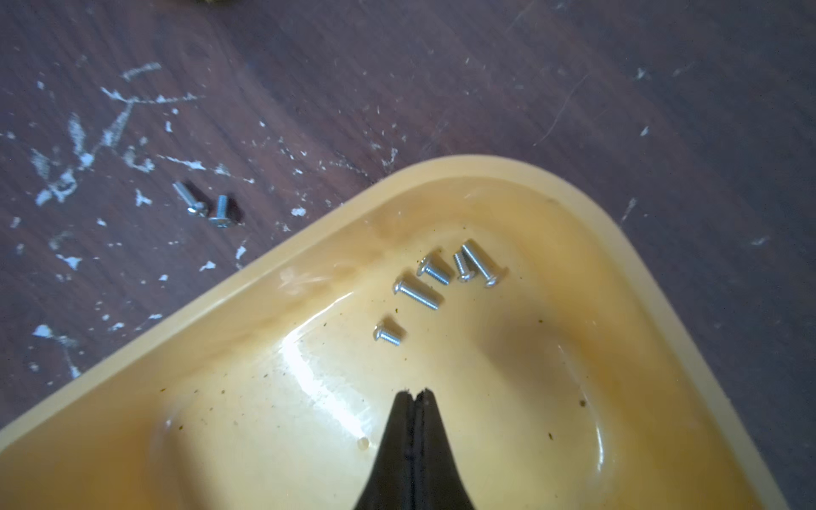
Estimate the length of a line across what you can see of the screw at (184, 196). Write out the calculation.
Real size ≈ 2.3 cm
Opposite edges: (172, 185), (205, 216)
Apparent size = sqrt((205 - 172)^2 + (216 - 185)^2) = 45 px
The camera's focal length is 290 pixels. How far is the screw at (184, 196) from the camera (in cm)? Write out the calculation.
Distance = focal length * real size / apparent size = 290 * 2.3 / 45 = 14.8 cm
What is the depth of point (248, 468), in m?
0.151
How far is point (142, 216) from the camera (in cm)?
16.3
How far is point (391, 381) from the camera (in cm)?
14.4
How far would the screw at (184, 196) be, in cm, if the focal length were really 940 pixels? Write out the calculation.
Distance = focal length * real size / apparent size = 940 * 2.3 / 45 = 48.0 cm
